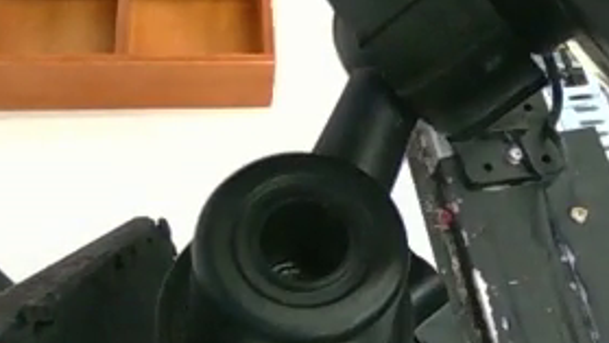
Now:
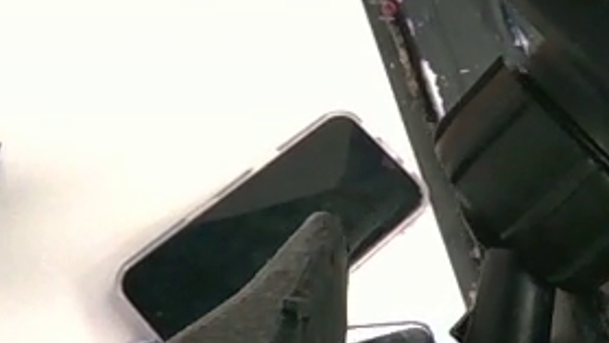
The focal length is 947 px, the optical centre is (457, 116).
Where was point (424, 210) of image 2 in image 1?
out of view
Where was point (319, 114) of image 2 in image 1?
hidden
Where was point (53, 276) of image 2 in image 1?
out of view
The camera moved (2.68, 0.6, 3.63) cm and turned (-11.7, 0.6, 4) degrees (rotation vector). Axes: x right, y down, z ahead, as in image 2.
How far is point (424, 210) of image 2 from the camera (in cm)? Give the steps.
Same point in image 1: out of view, so can't triangulate
Depth ≈ 49.6 cm
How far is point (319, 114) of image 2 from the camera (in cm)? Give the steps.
Same point in image 1: hidden, so can't triangulate
Depth ≈ 51.2 cm
